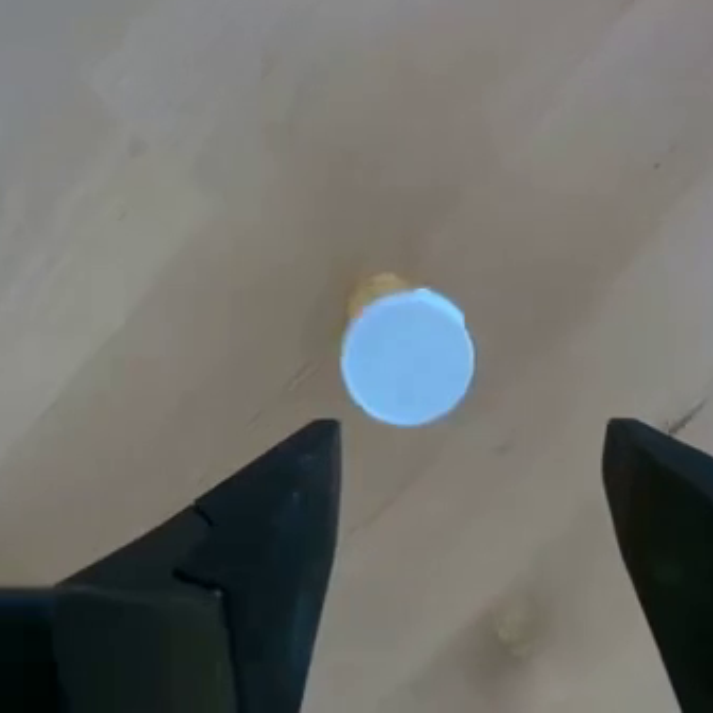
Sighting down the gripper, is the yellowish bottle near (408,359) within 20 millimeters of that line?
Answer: Yes.
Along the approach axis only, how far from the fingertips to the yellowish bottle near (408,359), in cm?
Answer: 3.7 centimeters from the fingertips.
